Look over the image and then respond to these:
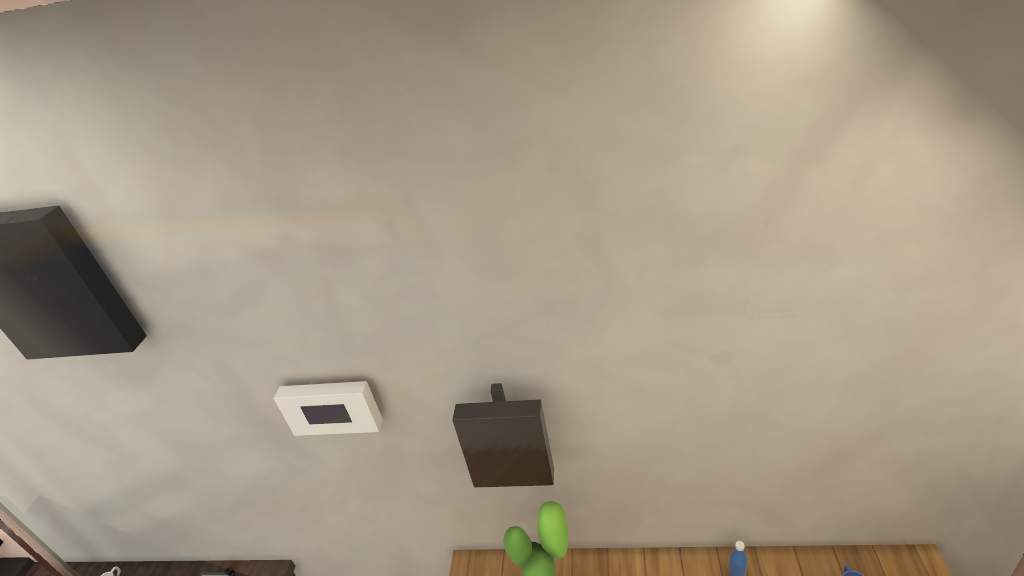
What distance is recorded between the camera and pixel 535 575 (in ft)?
5.686

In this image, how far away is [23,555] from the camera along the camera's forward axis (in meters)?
2.653

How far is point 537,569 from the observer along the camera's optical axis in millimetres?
1740

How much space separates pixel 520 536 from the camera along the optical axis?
1.713 meters

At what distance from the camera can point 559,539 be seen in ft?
5.781

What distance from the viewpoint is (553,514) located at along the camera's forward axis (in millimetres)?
1749

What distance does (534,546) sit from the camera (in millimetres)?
1807

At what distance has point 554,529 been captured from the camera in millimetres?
1745

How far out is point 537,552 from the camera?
1.782m

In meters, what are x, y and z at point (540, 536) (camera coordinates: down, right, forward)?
(0.726, 0.083, 1.766)
